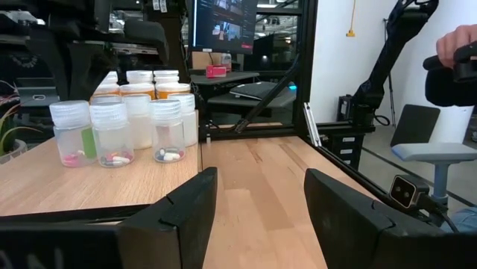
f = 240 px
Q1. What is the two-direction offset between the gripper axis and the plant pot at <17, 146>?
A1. left: 34.4 cm, down: 8.0 cm

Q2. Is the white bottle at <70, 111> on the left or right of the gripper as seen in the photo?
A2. left

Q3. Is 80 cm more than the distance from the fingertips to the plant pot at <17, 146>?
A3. yep

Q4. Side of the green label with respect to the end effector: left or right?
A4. left

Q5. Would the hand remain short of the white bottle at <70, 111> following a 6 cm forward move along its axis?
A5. yep

